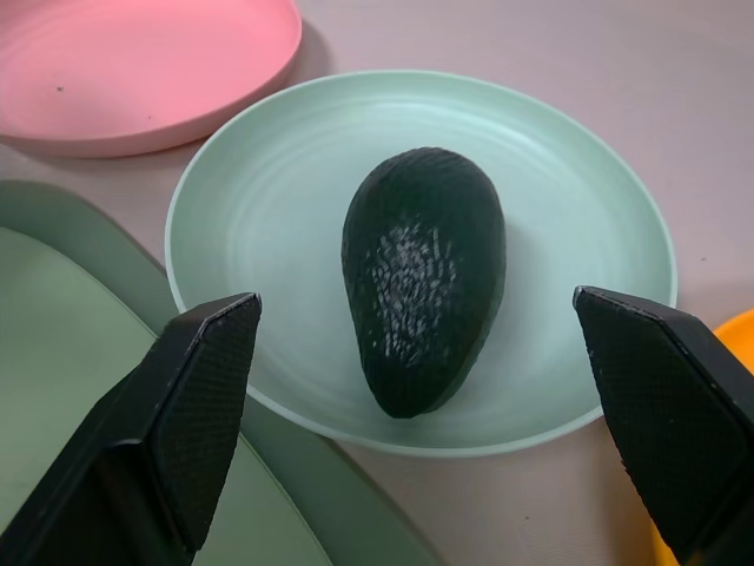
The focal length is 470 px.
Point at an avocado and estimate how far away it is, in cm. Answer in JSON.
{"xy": [423, 275], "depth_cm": 14.0}
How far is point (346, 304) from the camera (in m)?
0.179
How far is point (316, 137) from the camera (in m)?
0.234
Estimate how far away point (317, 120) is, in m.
0.235
